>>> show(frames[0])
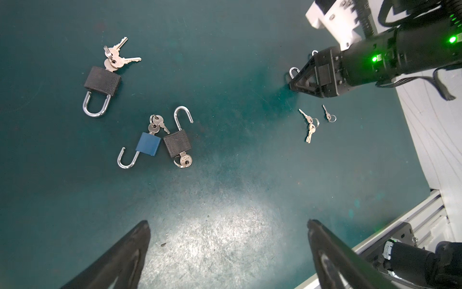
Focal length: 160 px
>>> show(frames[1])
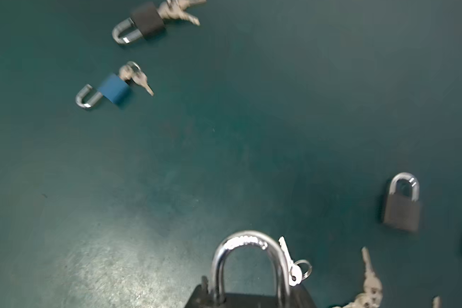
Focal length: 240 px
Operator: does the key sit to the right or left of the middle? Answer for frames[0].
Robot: left
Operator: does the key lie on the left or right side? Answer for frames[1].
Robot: right
